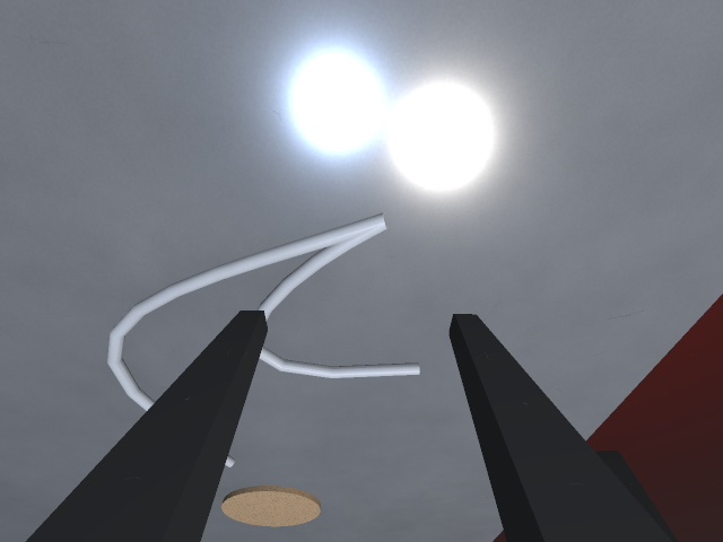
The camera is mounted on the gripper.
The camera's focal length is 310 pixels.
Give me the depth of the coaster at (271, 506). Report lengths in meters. Roughly 0.270 m
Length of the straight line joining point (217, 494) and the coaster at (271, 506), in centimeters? Roughly 4.7 cm
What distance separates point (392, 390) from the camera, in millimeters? Roughly 180 mm
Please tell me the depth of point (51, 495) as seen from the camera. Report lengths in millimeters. Roughly 255 mm
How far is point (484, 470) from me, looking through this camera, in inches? Roughly 9.7 in
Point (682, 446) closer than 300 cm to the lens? Yes
